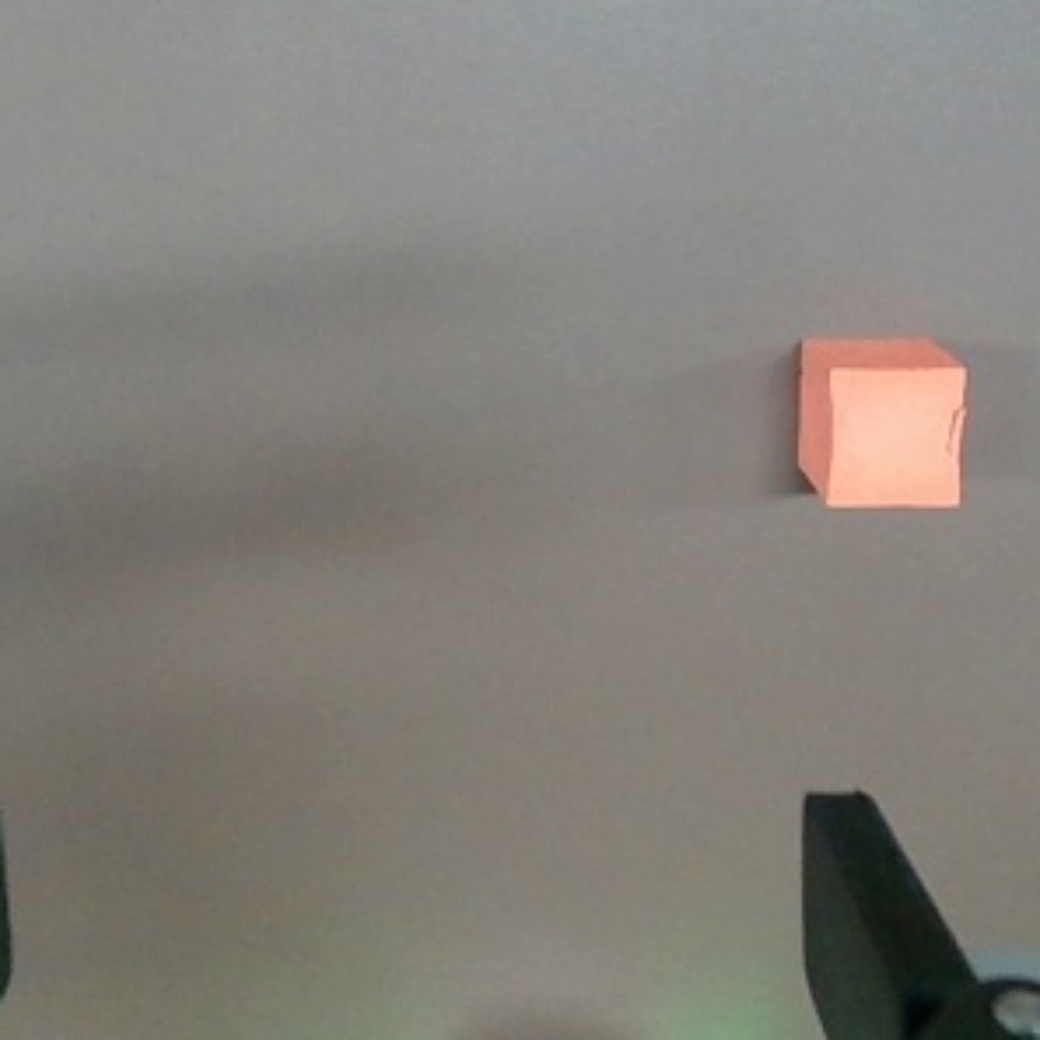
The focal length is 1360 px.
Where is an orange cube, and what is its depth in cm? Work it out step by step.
Pixel: (887, 425)
Edges: (796, 423), (964, 423)
Size in the image = 964 - 796 = 168 px
Actual size ~ 7.6 cm
Distance from the camera = focal length * actual size / size in the image = 1360 * 7.6 / 168 = 61.5 cm
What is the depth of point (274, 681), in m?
0.692
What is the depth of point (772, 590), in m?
0.674
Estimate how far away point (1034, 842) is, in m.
0.698
